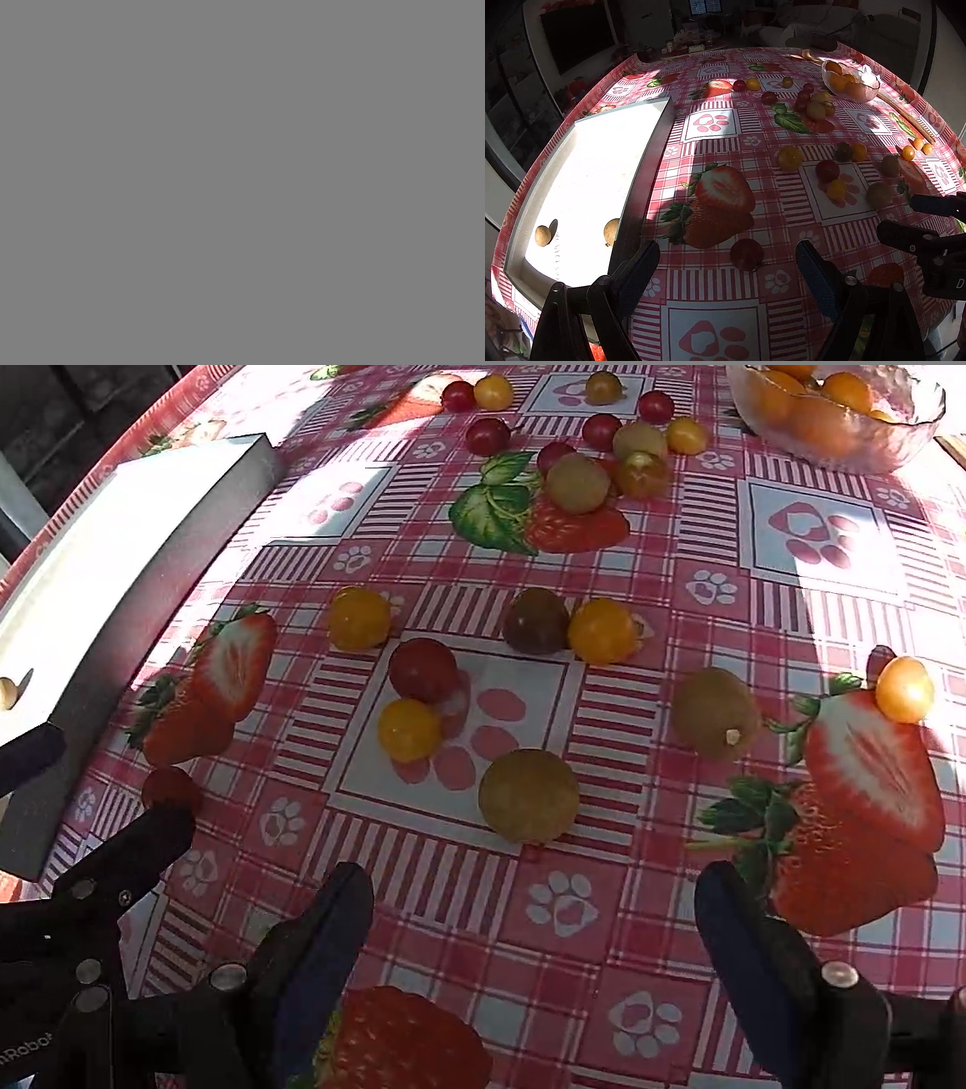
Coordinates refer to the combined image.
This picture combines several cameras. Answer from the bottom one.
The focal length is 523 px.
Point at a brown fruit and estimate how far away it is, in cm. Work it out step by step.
Position in the image: (528, 797)
Endpoints: (478, 797), (579, 797)
Size in the image = 579 - 478 = 101 px
Physical size ≈ 2.6 cm
Distance = focal length · physical size / size in the image = 523 · 2.6 / 101 = 13.5 cm
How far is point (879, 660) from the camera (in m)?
0.155
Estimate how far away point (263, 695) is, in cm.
18.8
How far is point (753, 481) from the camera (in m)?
0.209
